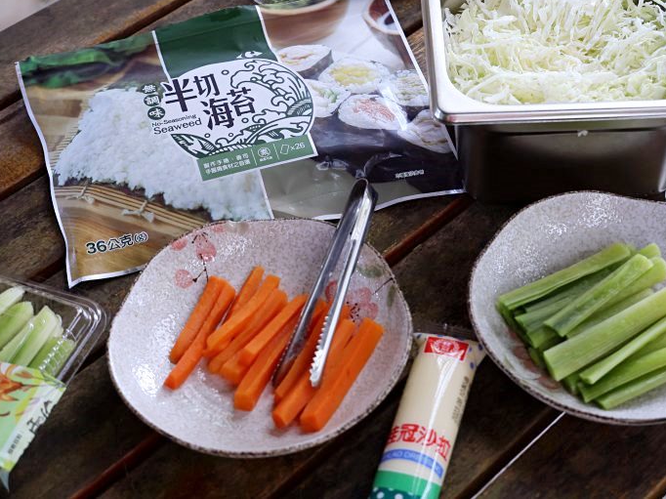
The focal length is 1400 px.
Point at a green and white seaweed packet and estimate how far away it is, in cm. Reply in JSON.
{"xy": [231, 125], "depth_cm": 91.5}
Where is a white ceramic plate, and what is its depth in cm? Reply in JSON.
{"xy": [639, 228], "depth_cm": 82.4}
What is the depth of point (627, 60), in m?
0.878
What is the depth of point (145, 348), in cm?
78.2
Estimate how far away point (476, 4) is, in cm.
91.8
